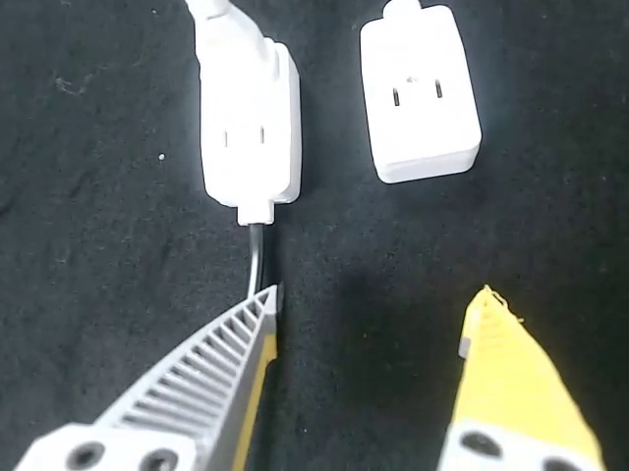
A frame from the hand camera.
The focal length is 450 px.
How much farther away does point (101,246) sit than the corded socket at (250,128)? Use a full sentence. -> The depth of point (101,246) exceeds that of the corded socket at (250,128) by 26 mm.
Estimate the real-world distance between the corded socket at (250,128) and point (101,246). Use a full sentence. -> Between the corded socket at (250,128) and point (101,246), the distance is 73 mm.
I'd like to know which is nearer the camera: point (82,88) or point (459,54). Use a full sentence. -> When point (82,88) and point (459,54) are compared by distance to the camera, the closer is point (459,54).
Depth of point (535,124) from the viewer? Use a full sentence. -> Along the camera's viewing axis, point (535,124) is 141 mm out.
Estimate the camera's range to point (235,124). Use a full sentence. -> The camera sees point (235,124) at a depth of 137 mm.
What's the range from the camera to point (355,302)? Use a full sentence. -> Looking through the camera, point (355,302) is about 143 mm away.
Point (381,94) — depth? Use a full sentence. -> Looking through the camera, point (381,94) is about 130 mm away.
